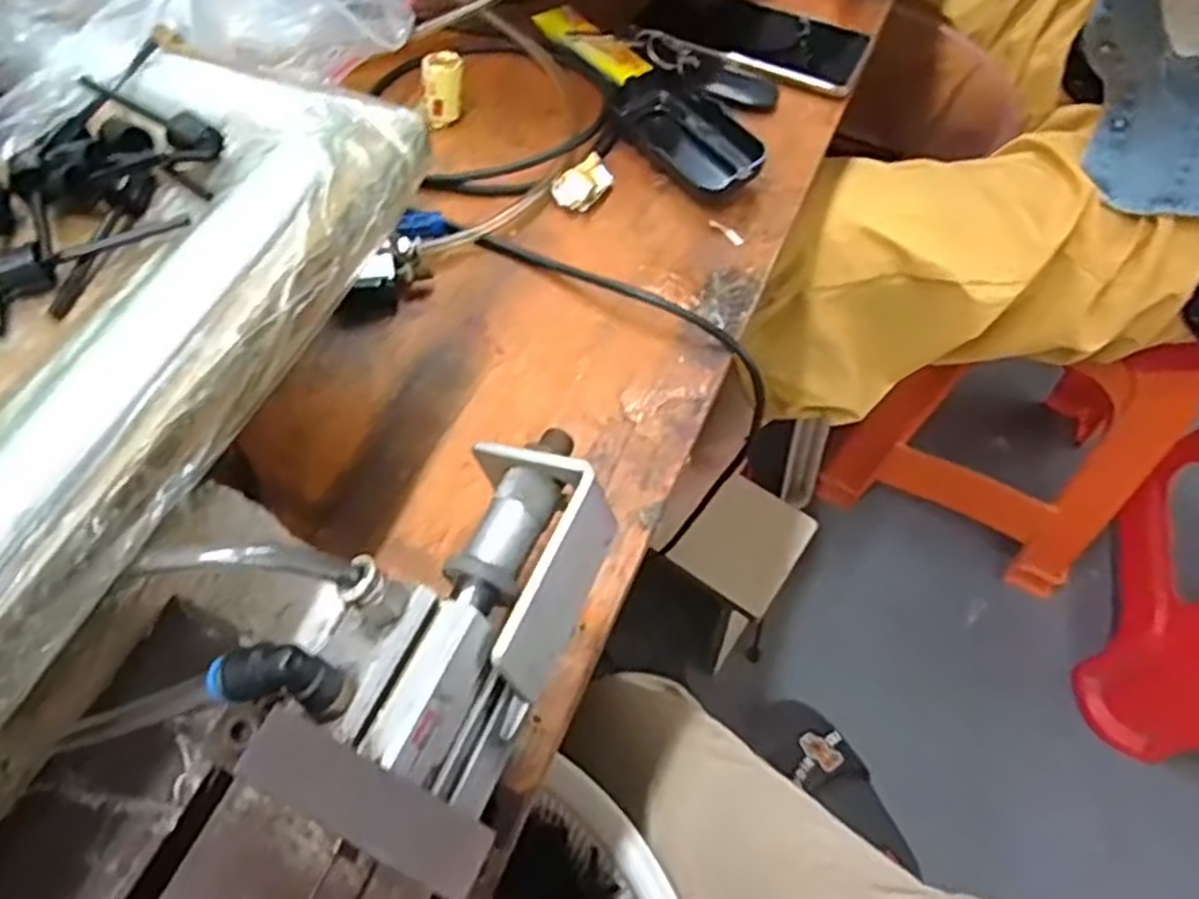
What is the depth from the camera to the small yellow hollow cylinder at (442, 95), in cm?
52.7
